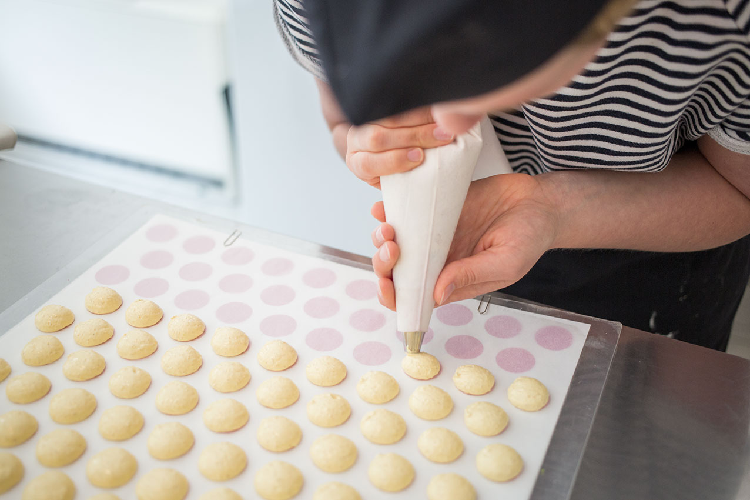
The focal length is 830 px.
The depth of the piping bag located at column 432, row 220 is 74 cm.
Comparing point column 127, row 236 and point column 379, row 383, the smaller distance from the camera belongs to point column 379, row 383.
Between point column 127, row 236 and the piping bag located at column 432, row 220, the distance is 41 cm.
From the lens, point column 585, row 300 is about 96 cm away.
